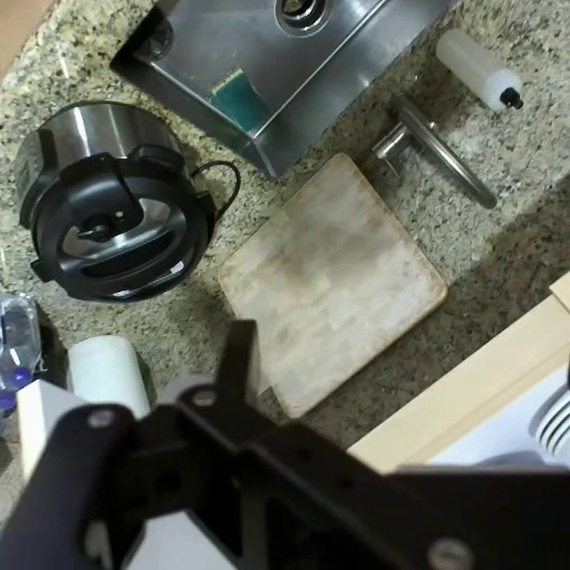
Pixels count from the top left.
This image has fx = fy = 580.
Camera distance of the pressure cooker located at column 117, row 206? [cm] about 70.2 cm
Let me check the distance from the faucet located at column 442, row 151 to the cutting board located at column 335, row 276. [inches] about 13.6 in
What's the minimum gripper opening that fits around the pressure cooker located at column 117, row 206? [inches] about 11.3 in
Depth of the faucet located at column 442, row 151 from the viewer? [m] about 0.782 m
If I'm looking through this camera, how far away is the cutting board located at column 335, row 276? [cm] about 105.6 cm
